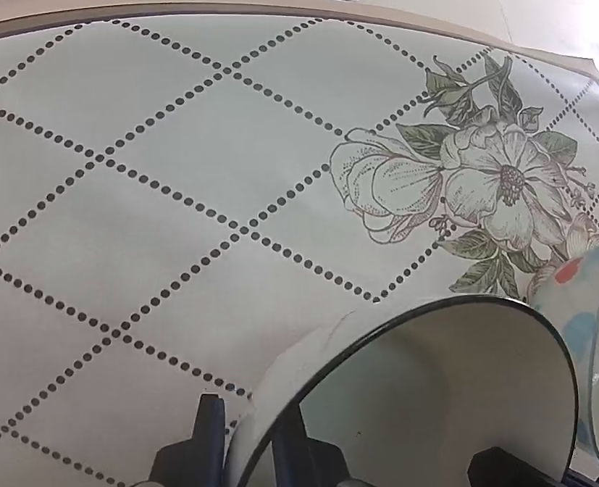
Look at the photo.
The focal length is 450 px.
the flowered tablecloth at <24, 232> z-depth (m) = 0.146
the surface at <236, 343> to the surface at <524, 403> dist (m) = 0.110
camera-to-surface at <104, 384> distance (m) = 0.150
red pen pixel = Not in view.
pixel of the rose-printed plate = No rose-printed plate in view.
